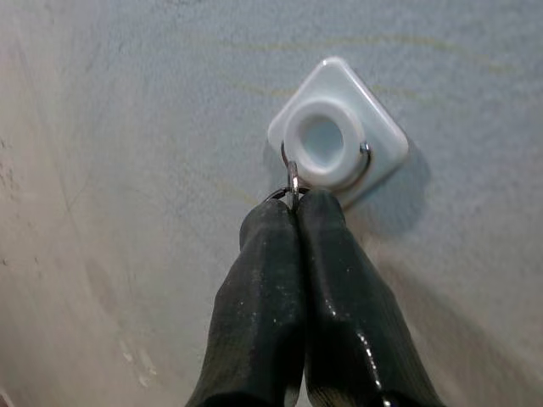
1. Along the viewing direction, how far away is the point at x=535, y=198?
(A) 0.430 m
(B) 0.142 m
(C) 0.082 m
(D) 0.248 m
C
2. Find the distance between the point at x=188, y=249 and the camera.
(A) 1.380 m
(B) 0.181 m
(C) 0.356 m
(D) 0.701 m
B
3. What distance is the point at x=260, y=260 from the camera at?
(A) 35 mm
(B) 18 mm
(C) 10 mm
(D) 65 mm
D
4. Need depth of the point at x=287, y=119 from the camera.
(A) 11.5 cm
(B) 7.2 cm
A
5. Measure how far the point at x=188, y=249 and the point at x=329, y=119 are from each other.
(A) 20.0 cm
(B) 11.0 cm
B
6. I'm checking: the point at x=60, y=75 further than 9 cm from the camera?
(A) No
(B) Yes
B
